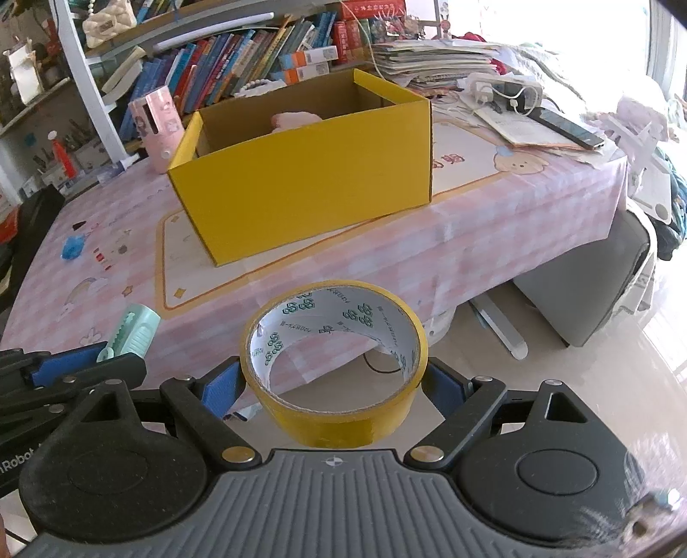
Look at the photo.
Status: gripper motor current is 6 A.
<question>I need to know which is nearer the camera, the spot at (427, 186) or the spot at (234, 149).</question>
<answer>the spot at (234, 149)</answer>
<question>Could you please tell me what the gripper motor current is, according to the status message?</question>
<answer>The gripper motor current is 6 A.</answer>
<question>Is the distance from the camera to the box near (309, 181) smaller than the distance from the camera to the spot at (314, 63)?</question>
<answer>yes</answer>
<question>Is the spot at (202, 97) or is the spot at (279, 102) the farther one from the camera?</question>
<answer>the spot at (202, 97)</answer>
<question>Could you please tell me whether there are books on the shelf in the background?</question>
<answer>Yes, there are books.</answer>
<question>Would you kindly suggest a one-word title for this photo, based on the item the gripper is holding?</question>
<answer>Tape</answer>
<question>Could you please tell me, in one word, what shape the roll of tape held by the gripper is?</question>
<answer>Round</answer>
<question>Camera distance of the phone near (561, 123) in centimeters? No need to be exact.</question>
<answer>42cm</answer>
